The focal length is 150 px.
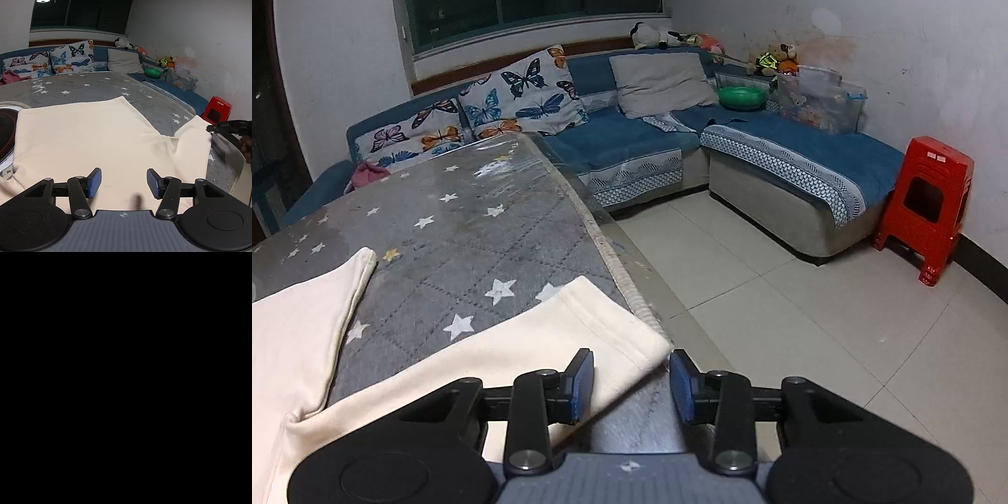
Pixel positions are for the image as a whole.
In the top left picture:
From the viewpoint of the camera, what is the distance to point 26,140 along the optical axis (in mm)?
201

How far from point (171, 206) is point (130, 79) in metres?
0.630

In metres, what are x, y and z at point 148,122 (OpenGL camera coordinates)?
(0.049, 0.007, -0.316)

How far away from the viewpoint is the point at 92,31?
2144mm

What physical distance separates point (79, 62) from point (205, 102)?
1706 mm

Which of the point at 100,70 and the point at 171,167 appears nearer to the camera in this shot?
the point at 171,167

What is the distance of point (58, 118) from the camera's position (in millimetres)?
273

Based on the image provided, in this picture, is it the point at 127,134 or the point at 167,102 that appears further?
the point at 167,102

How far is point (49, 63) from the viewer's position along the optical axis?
57.30 inches

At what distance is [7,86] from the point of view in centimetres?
38.9

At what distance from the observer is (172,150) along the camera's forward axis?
0.248m

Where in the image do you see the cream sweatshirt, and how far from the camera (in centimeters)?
(88,134), 25.3 centimeters

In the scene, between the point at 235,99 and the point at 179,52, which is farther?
the point at 179,52

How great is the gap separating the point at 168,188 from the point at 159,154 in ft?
0.500

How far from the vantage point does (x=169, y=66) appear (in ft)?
6.818

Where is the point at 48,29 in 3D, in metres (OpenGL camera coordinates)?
(-1.211, 1.549, -1.644)

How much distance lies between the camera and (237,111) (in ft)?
4.831

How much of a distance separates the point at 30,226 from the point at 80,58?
1.935 meters
